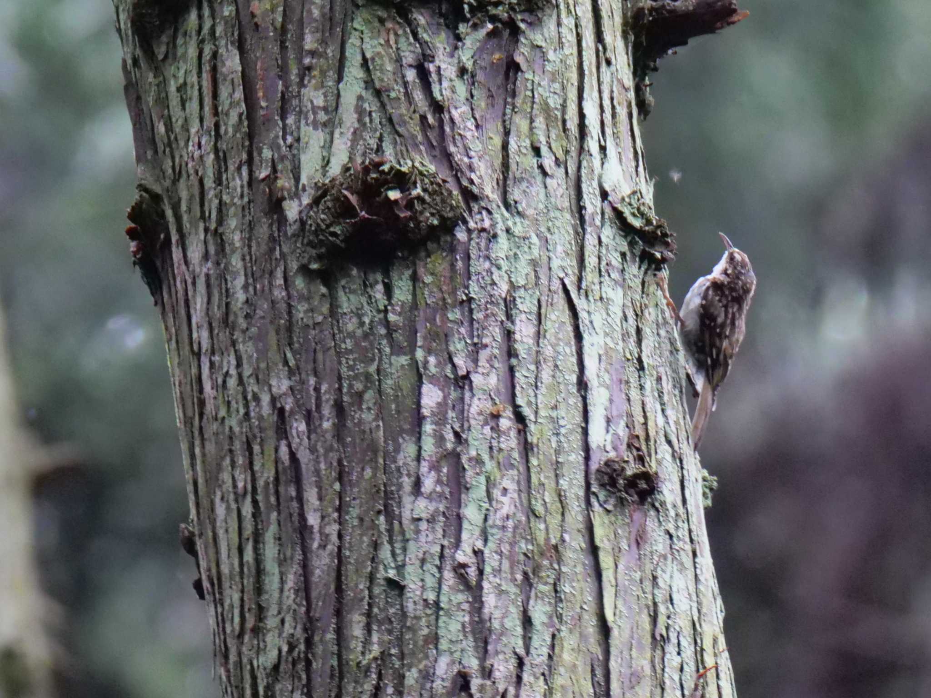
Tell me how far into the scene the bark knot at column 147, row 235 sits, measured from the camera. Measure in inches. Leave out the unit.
35.1
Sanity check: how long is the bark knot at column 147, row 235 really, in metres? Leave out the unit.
0.075
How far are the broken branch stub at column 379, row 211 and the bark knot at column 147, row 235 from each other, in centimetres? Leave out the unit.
16.4
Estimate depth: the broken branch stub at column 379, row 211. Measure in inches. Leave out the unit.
32.3
